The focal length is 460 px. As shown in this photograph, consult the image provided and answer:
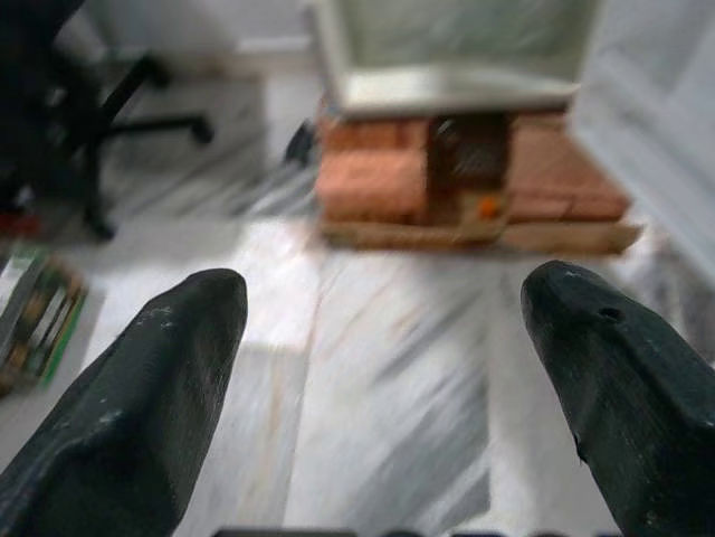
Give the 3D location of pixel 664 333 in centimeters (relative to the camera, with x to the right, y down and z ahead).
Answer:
(4.5, 0.9, 6.6)

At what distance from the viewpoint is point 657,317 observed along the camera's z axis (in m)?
0.070

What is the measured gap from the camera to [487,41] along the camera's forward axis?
0.746m

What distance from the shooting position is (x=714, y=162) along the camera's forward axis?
44.3cm

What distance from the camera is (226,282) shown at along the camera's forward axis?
0.091m

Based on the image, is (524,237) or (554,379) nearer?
(554,379)

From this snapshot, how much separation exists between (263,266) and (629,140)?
653mm

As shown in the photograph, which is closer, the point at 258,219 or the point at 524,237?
the point at 524,237

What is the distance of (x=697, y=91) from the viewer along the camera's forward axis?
1.461ft

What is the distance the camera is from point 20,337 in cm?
80.2

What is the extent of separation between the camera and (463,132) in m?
0.948

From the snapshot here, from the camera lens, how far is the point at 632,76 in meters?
0.479

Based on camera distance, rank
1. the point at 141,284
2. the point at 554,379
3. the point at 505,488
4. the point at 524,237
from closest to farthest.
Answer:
1. the point at 554,379
2. the point at 505,488
3. the point at 524,237
4. the point at 141,284

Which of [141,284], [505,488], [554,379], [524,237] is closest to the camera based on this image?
[554,379]

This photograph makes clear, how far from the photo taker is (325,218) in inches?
34.66

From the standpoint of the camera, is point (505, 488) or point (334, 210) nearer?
point (505, 488)

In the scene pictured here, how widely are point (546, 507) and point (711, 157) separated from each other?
49.5 cm

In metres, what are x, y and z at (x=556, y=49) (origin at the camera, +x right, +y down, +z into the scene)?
(0.329, -0.369, 0.742)

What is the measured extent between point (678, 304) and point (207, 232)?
89.6cm

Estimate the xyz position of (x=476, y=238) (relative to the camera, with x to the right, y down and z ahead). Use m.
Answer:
(0.216, -0.061, 0.830)

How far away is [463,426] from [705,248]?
41.5cm

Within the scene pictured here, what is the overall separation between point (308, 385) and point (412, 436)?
7.64 inches

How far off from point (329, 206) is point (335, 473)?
0.460 meters
